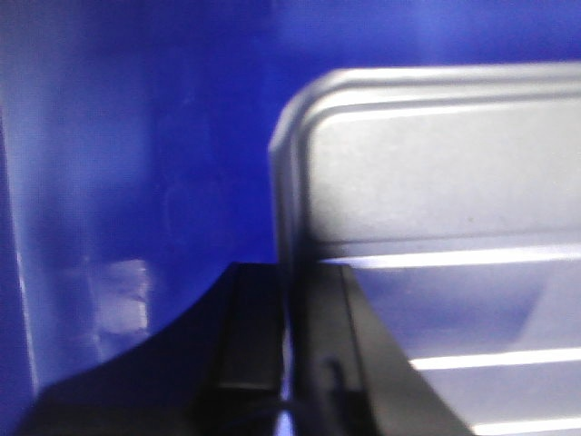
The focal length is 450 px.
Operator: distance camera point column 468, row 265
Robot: 133 millimetres
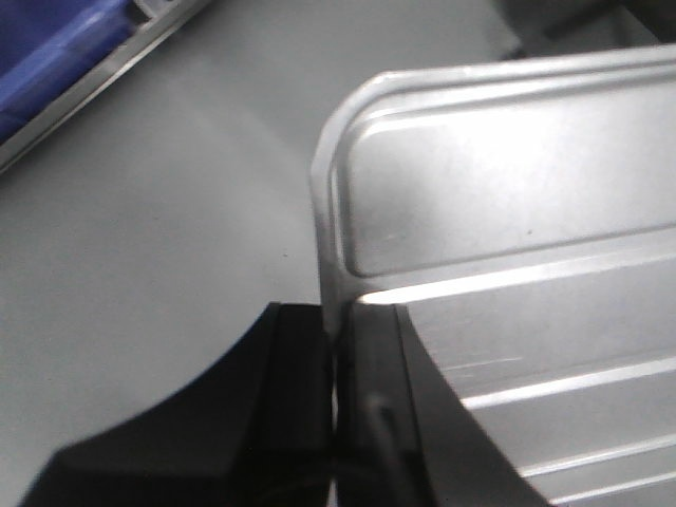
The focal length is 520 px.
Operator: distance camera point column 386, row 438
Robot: 71 millimetres
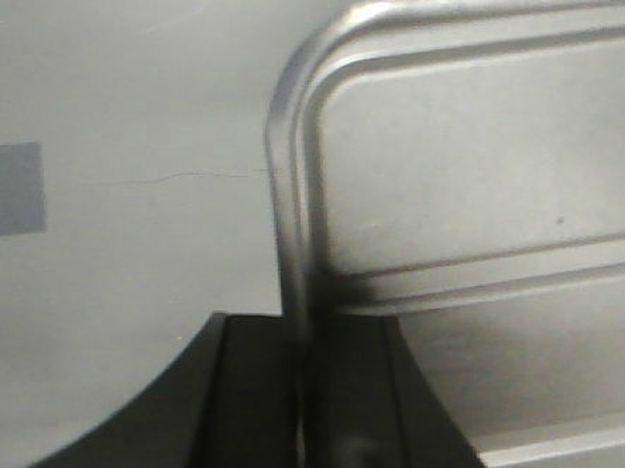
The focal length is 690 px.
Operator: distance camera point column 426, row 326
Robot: 130 millimetres
